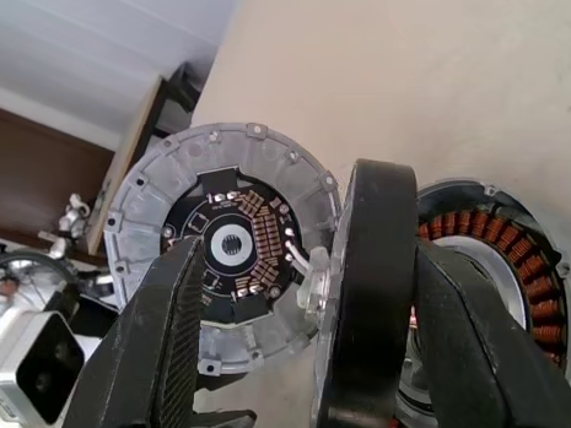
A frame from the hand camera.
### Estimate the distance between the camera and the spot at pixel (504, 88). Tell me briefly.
I'd say 187 mm.

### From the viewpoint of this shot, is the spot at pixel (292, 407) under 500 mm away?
yes

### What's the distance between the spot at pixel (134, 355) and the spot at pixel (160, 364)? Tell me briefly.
4 mm

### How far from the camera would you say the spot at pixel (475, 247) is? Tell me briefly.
Somewhere near 142 mm.

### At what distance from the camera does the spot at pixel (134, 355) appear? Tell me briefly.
Somewhere near 68 mm.

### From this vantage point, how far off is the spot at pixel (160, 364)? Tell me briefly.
About 67 mm from the camera.

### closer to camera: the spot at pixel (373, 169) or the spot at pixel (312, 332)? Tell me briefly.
The nearer one is the spot at pixel (373, 169).

